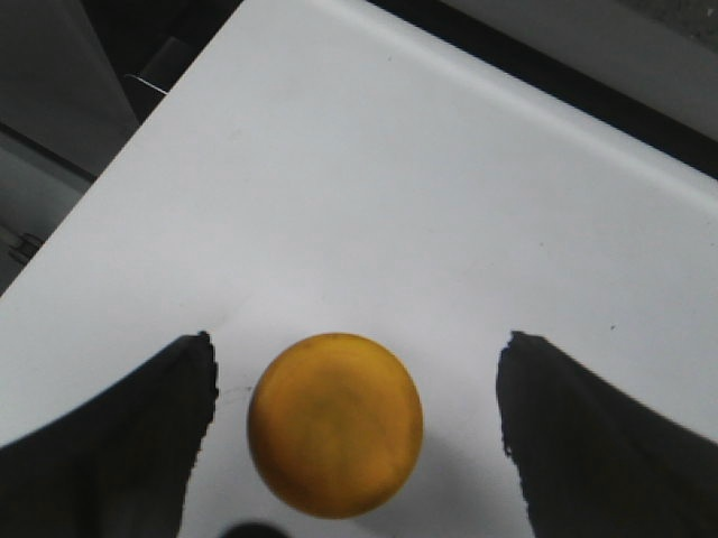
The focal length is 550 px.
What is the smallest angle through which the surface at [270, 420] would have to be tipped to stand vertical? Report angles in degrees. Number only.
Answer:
73
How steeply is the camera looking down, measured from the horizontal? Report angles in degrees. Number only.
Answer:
72
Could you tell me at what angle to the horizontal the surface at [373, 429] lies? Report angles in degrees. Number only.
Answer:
4
